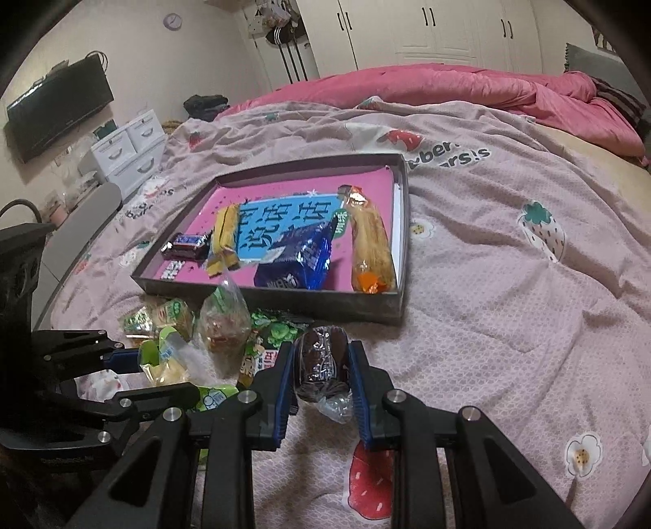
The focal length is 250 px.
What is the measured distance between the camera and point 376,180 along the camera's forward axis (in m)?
0.291

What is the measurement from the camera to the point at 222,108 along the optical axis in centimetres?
167.3

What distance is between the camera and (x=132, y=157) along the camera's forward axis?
1.036 meters

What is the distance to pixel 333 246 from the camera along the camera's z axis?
236mm

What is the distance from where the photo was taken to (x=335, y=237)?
24.4 cm

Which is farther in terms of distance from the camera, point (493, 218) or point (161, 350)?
point (493, 218)

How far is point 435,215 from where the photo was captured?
0.231 meters

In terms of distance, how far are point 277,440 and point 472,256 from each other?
7.77 inches

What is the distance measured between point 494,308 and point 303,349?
0.132 m

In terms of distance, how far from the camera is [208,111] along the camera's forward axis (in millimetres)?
1609

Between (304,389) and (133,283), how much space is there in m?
0.306

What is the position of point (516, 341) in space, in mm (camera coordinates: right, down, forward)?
(125, 37, 123)

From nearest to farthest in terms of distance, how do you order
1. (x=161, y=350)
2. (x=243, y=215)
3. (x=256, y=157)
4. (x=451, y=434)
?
(x=451, y=434) → (x=161, y=350) → (x=243, y=215) → (x=256, y=157)

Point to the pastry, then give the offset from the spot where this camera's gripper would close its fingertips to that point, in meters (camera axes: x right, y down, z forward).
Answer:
(167,366), offset (-0.103, 0.018, 0.005)

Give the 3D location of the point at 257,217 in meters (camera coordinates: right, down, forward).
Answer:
(-0.082, -0.084, 0.299)

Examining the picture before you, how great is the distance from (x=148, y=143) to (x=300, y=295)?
1713 millimetres

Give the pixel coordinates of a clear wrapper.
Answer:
(322, 362)

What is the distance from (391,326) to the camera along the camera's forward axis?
0.170m
